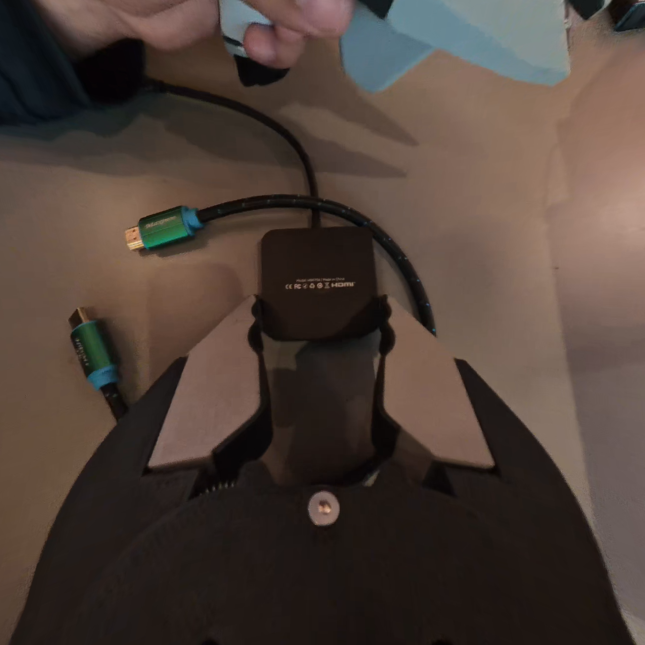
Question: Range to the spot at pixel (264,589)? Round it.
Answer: 4 centimetres

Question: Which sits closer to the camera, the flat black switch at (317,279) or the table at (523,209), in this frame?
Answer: The flat black switch

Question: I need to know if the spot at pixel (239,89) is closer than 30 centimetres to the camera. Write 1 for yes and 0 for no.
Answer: 1

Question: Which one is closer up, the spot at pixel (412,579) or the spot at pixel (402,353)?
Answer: The spot at pixel (412,579)

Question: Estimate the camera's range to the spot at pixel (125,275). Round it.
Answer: 15 centimetres

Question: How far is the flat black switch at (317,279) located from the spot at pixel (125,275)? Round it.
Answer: 11 centimetres

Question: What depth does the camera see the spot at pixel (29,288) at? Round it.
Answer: 15 centimetres

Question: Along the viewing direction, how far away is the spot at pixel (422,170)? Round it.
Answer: 17 centimetres

